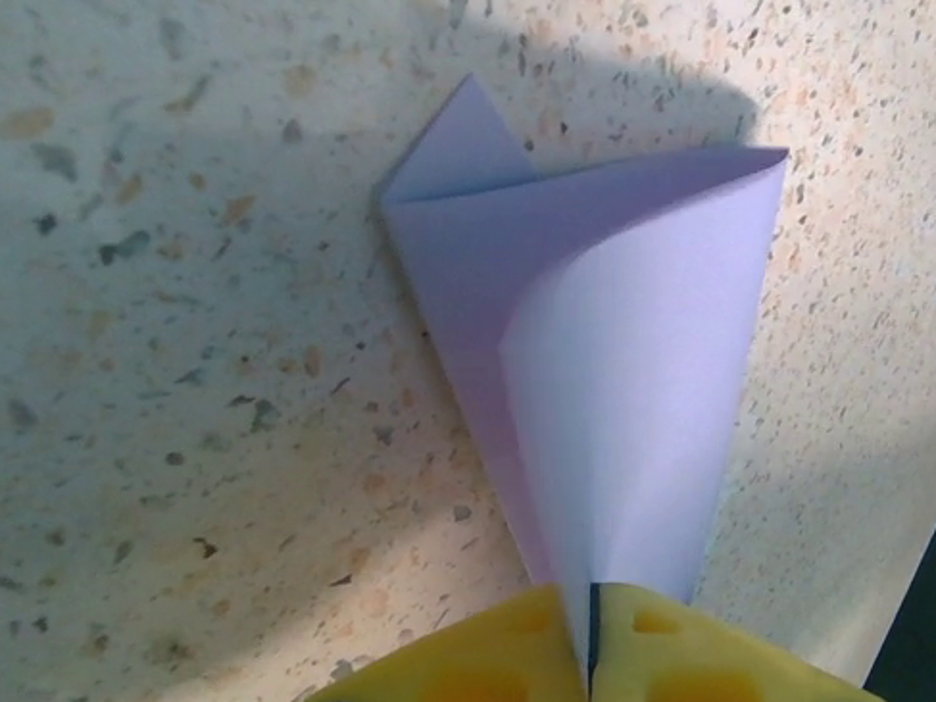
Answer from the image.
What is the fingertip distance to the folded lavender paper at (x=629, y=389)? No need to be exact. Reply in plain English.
4cm from the fingertips.
